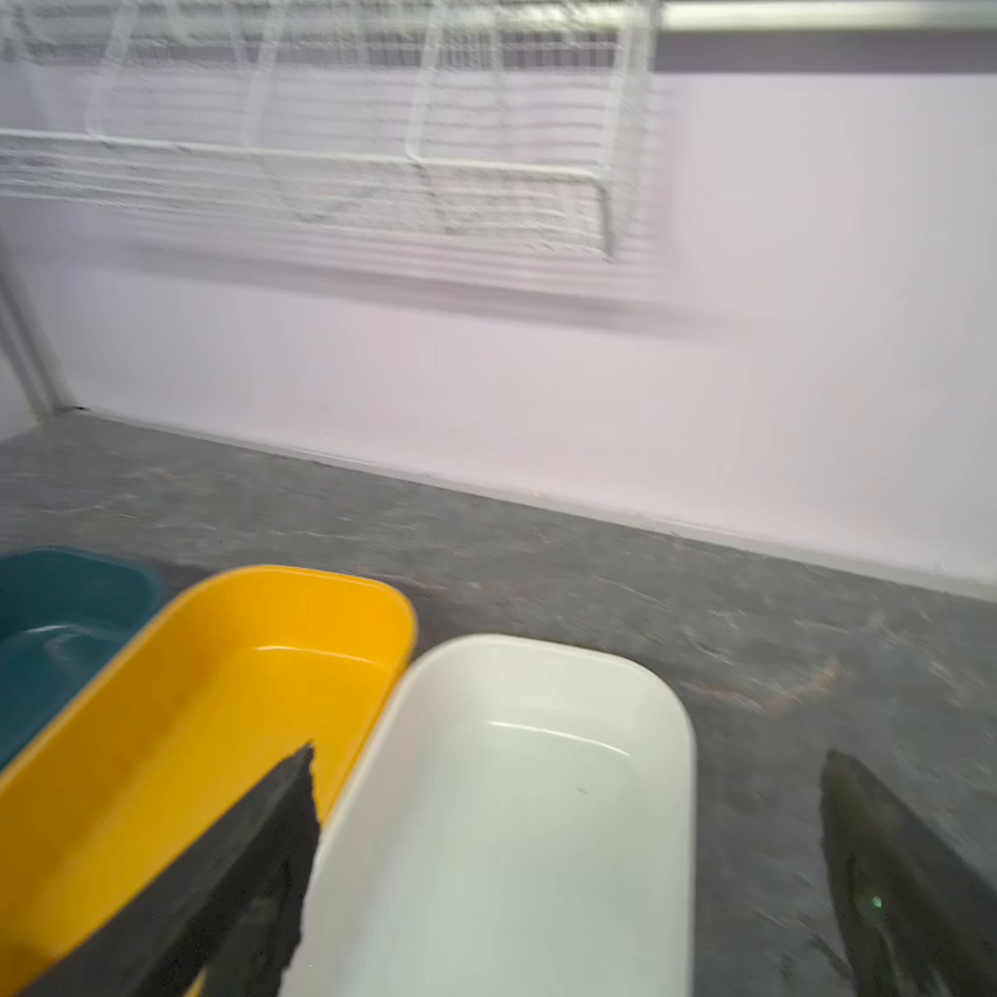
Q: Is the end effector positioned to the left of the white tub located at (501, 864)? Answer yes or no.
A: no
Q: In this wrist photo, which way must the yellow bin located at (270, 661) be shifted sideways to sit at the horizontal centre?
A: right
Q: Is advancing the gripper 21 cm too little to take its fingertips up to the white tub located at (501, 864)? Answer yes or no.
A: no
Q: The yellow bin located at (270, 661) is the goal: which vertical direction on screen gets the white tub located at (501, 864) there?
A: up
